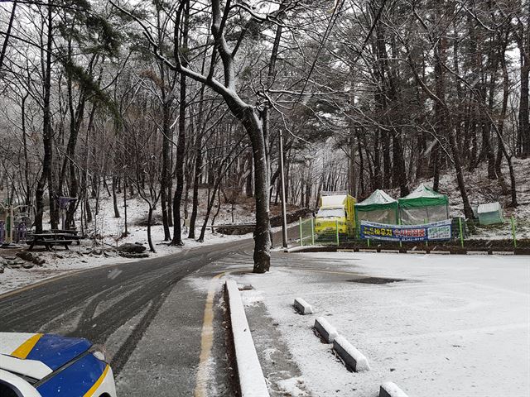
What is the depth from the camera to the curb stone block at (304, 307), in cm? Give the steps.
Opposite edges: (294, 299), (312, 314)
Actual size across the line of sight ≈ 31.7 cm
Apparent size = √((312 − 294)² + (314 − 299)²) = 23 px
Focal length ≈ 350 px
Distance from the camera = focal length × actual size / apparent size = 350 × 31.7 / 23 = 482.4 cm
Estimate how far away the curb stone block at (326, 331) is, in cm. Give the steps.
Opposite edges: (314, 319), (334, 339)
Actual size across the line of sight ≈ 29.8 cm
Apparent size = √((334 − 314)² + (339 − 319)²) = 28 px
Distance from the camera = focal length × actual size / apparent size = 350 × 29.8 / 28 = 372.5 cm
